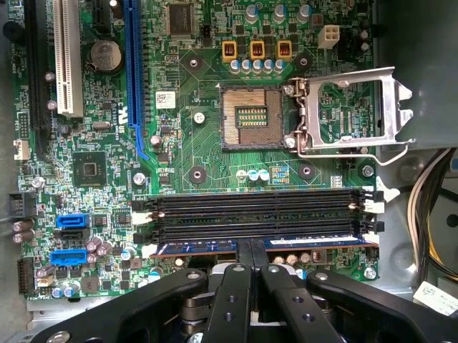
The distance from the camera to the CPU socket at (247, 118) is 19.1 centimetres.
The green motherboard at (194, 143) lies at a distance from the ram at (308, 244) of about 9.8 centimetres.
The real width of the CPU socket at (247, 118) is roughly 4.1 centimetres.
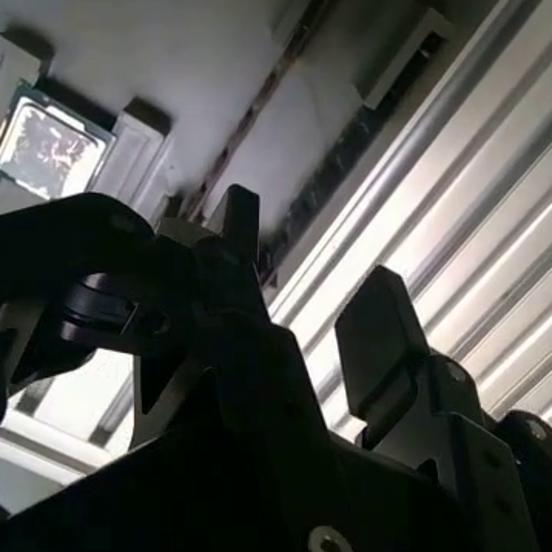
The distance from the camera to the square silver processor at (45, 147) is 21.6 centimetres.
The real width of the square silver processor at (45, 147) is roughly 3.5 centimetres.
